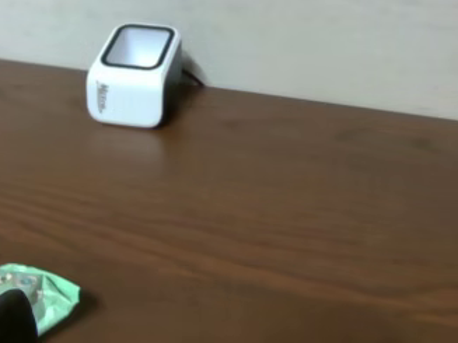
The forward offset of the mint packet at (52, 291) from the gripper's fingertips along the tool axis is 14.5 cm.
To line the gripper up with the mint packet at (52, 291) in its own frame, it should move 12.5 cm left and 12.0 cm down.
